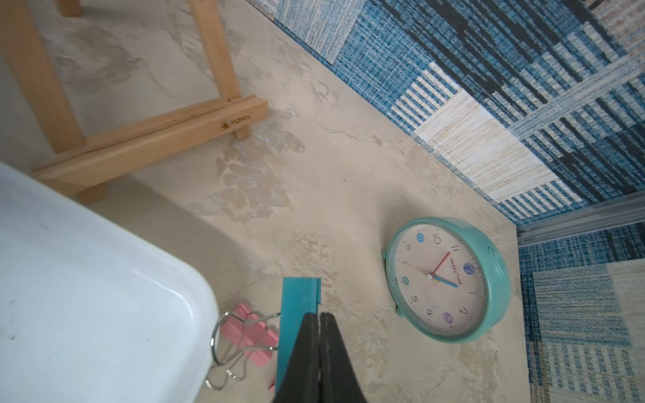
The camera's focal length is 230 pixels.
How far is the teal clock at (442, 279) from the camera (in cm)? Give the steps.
Real size ≈ 12.8 cm
Opposite edges: (391, 293), (504, 263)
Size in pixels = √((504 - 391)² + (293 - 263)²) = 117 px
Depth = focal length × real size / size in pixels = 230 × 12.8 / 117 = 25.2 cm
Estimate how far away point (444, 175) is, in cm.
46.2
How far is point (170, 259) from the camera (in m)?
0.157
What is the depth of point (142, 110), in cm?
25.3
